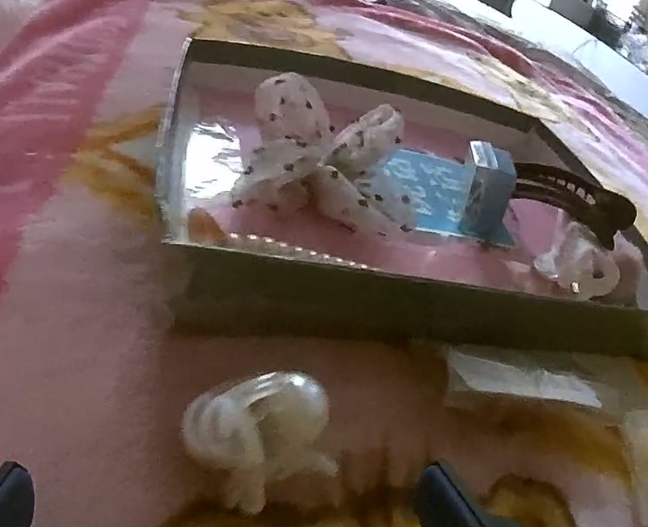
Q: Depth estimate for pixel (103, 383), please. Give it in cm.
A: Estimated at 13.8 cm.
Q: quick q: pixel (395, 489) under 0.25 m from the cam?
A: Yes
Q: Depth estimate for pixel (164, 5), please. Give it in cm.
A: Around 46.9 cm.
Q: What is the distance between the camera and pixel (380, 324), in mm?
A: 177 mm, roughly.
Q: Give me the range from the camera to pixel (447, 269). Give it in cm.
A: Maybe 23.6 cm.
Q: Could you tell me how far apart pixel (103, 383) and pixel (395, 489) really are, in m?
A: 0.101 m
